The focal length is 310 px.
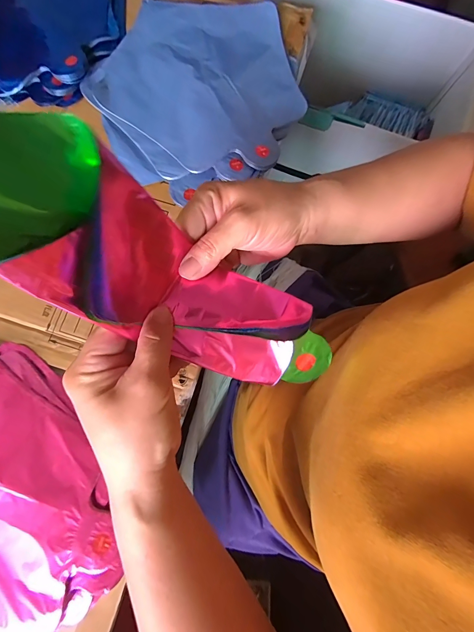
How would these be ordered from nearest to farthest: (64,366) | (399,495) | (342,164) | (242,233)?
(399,495) → (242,233) → (64,366) → (342,164)

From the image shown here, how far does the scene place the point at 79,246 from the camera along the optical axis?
0.155 meters

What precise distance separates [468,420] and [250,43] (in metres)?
0.452

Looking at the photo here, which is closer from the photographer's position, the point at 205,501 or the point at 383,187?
the point at 383,187

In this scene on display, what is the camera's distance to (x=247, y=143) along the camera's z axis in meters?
0.346

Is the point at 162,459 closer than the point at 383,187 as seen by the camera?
Yes

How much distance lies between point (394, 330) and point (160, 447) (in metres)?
0.167

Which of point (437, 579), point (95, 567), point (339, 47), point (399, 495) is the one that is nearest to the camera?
point (437, 579)

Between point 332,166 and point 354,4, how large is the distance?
28.0cm

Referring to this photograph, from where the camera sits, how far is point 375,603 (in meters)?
0.164

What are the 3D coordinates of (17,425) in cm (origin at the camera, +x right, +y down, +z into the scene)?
(-20.4, 9.9, 27.5)

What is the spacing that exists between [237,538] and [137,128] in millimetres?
550

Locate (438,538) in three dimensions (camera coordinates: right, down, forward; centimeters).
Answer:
(9.0, 10.1, 15.4)

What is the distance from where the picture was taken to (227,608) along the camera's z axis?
19.8cm

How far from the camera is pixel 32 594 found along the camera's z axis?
25.2 cm

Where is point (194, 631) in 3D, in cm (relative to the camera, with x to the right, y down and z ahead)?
(-2.6, 17.7, 18.0)

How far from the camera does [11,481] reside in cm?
26.4

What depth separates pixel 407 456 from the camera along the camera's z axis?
184 millimetres

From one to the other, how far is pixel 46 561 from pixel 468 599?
0.962 ft

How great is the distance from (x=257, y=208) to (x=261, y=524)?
42.5 cm

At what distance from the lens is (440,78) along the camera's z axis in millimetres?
642

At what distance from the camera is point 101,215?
0.527ft

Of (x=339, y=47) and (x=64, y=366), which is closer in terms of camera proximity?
(x=64, y=366)
